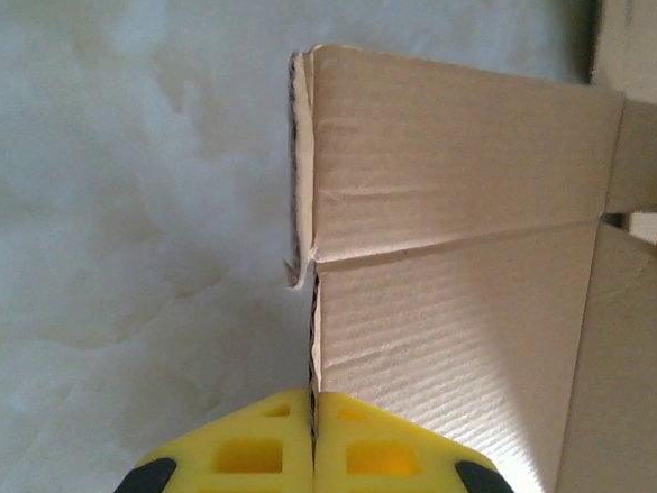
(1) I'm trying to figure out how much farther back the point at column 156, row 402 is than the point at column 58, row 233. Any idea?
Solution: Approx. 2.1 cm.
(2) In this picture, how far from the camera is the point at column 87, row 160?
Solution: Approx. 13.3 cm.
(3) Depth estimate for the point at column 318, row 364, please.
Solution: Approx. 11.0 cm.
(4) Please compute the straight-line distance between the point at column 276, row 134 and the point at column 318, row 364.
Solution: Approx. 9.7 cm.
